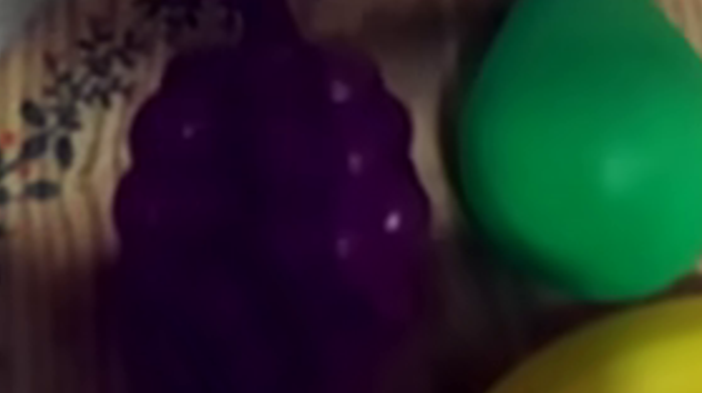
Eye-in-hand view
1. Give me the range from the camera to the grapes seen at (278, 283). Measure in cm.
around 18.4 centimetres
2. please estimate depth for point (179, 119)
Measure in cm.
around 18.9 centimetres
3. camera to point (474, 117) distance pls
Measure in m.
around 0.203 metres
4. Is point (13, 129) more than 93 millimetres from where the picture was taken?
yes
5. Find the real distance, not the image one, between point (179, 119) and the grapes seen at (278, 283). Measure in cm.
around 3.7 centimetres
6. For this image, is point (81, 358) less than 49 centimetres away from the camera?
yes
